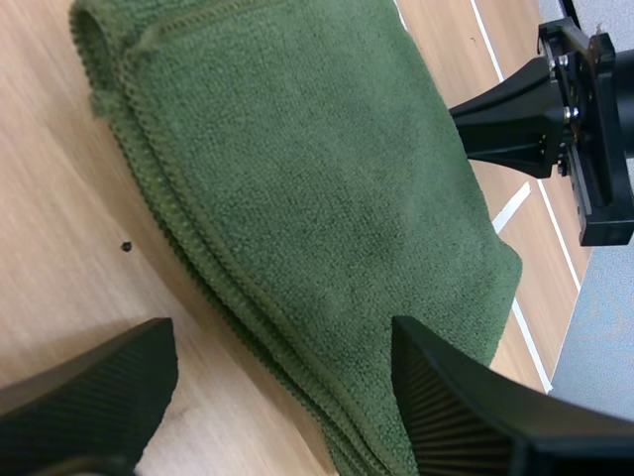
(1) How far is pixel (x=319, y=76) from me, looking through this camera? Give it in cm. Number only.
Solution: 15.4
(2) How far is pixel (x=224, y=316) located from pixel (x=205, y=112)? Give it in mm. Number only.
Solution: 67
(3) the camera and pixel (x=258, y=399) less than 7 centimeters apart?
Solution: no
